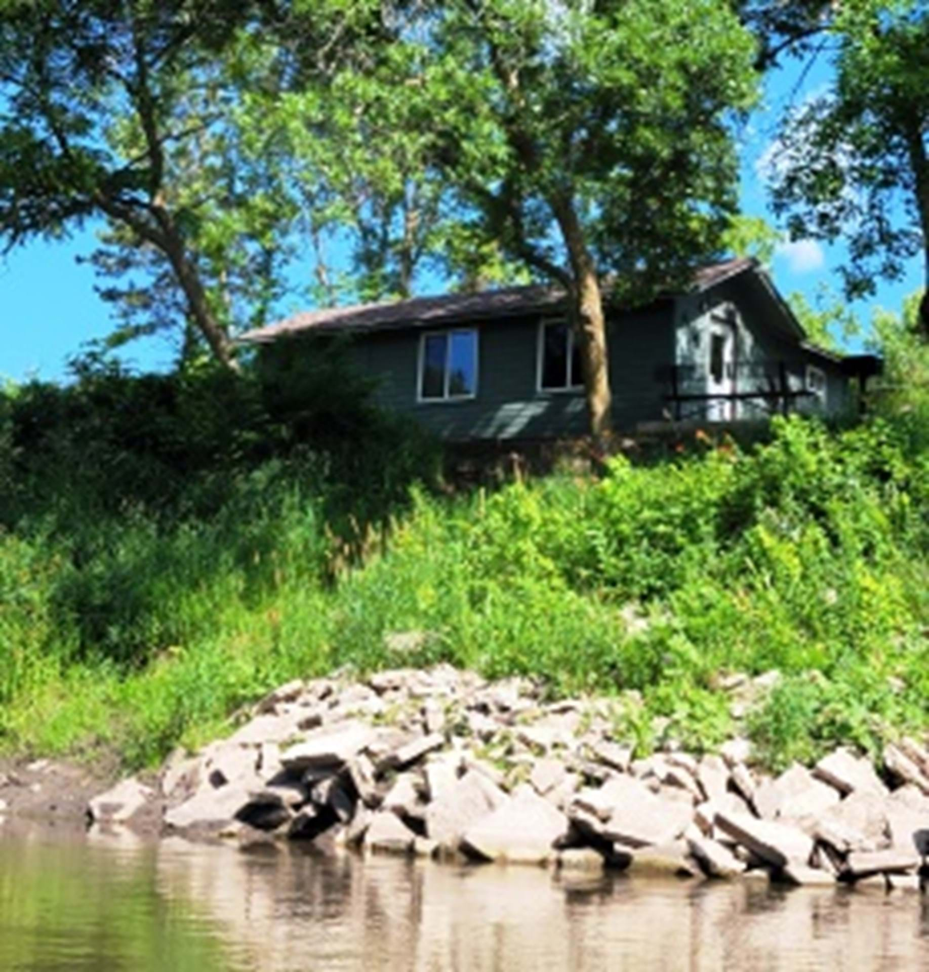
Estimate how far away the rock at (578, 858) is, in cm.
928.9
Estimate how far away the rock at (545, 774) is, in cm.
1011.7
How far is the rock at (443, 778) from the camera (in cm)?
1009.4
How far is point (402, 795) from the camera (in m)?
10.141
